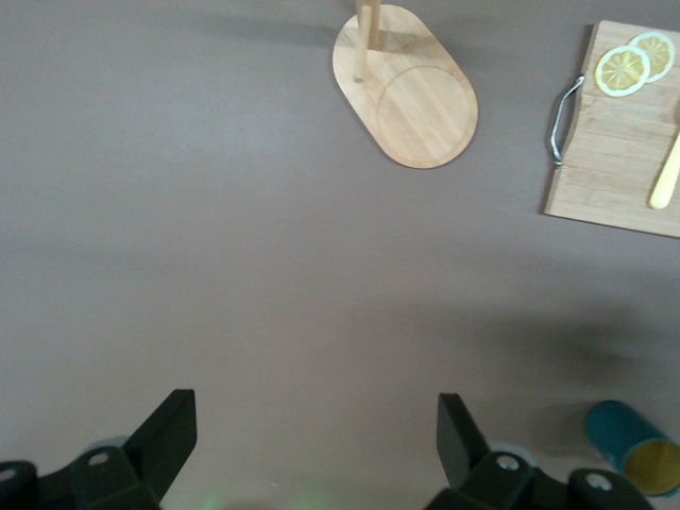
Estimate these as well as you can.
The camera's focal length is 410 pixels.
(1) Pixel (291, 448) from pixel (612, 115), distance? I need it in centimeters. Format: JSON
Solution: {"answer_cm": 64.8}
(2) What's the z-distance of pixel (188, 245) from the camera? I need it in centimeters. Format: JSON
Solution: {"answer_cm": 59.1}
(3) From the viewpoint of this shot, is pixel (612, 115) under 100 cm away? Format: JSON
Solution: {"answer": true}
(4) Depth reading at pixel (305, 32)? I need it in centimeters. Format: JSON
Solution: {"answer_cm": 53.2}
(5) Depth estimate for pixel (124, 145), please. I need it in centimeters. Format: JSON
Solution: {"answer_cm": 57.0}
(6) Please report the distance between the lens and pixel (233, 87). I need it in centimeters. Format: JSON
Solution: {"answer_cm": 54.9}
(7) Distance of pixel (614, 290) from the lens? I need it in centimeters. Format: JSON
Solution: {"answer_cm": 56.8}
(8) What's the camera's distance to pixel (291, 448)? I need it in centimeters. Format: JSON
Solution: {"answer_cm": 64.0}
